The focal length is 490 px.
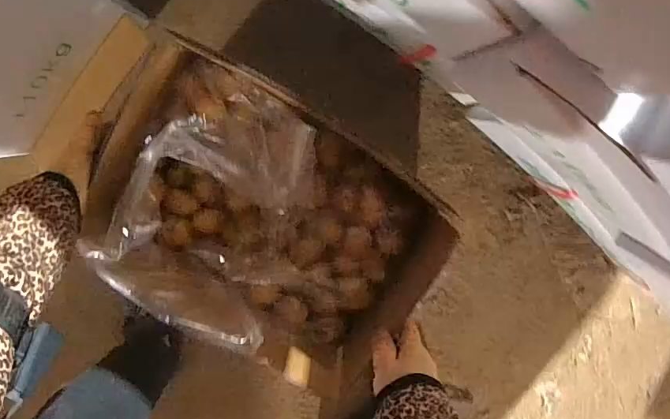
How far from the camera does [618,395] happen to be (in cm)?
88.3

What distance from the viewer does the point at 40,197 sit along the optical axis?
35.8 centimetres

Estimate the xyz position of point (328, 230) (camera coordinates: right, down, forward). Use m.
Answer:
(-0.009, 0.027, 0.618)

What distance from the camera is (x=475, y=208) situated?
2.613 ft

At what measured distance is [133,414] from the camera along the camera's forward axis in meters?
0.541

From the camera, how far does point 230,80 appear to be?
1.767 feet

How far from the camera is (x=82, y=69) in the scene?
528 millimetres

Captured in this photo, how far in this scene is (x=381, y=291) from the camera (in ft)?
2.046

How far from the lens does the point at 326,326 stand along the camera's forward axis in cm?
63.2

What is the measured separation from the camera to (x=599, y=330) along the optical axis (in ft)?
2.798

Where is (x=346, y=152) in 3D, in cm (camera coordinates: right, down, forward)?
(1.5, -7.5, 63.1)
